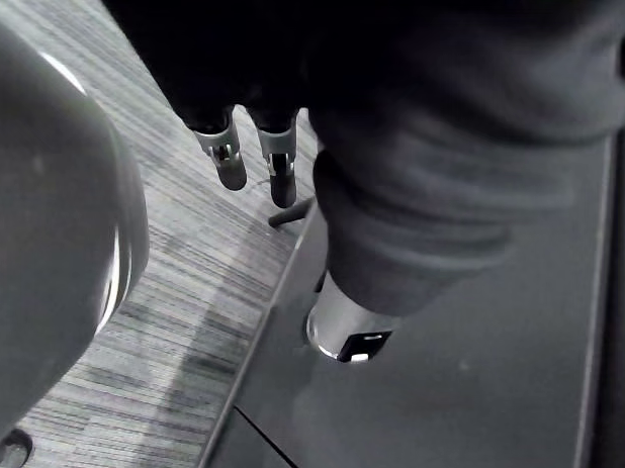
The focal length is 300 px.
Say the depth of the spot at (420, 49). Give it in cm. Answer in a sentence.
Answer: Looking through the camera, the spot at (420, 49) is about 4.4cm away.
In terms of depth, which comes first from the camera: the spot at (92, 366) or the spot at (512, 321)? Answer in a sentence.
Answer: The spot at (92, 366) and the spot at (512, 321) differ in depth, and the closer of them is the spot at (512, 321).
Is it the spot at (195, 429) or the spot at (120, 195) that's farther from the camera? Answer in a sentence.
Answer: Of the two, the spot at (195, 429) and the spot at (120, 195), the farther is the spot at (195, 429).
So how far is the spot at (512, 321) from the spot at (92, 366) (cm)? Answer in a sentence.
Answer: From the spot at (512, 321) to the spot at (92, 366) it is 57.4cm.
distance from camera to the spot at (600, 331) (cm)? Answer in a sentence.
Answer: The spot at (600, 331) lies at roughly 14.6cm from the camera.
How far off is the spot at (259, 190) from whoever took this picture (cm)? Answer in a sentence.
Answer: The distance from the camera to the spot at (259, 190) is 66.3cm.
